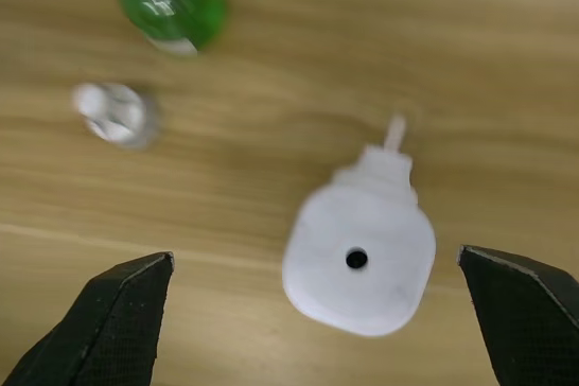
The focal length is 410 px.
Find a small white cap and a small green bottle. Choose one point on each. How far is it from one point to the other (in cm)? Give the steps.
Small white cap: at (89, 98), depth ≈ 15.8 cm
Small green bottle: at (174, 3), depth ≈ 16.1 cm
Difference across the image ≈ 5.0 cm
Depth difference = 16.1 - 15.8 = 0.3 cm
Distance = sqrt(difference across the image^2 + depth difference^2) = sqrt(5.0^2 + 0.3^2) = 5.0 cm
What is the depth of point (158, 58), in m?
0.194
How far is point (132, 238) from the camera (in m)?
0.198
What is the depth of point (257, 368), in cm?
20.1
